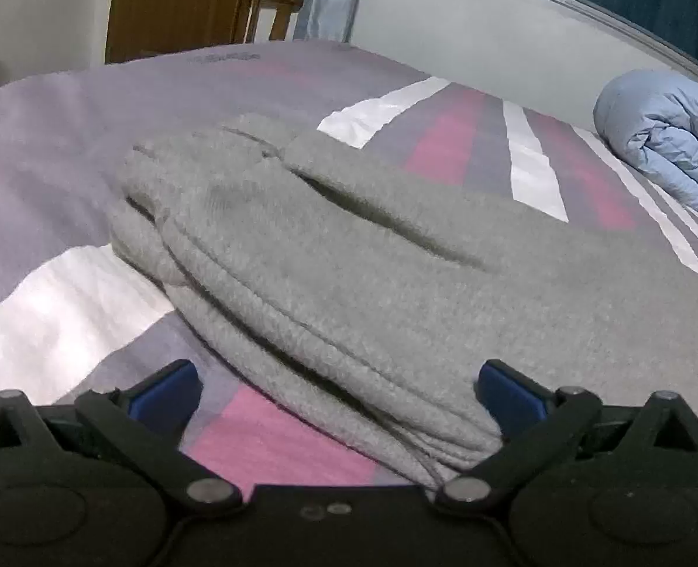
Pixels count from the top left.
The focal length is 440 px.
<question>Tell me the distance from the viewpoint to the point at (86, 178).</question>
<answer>Looks like 22.0 cm.</answer>
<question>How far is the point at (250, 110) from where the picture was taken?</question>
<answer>Roughly 39.2 cm from the viewpoint.</answer>
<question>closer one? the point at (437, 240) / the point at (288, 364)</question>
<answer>I'd say the point at (288, 364).</answer>
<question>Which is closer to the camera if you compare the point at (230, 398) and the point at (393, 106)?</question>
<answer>That's the point at (230, 398).</answer>
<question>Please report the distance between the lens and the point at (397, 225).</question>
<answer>Its depth is about 21.4 cm.</answer>
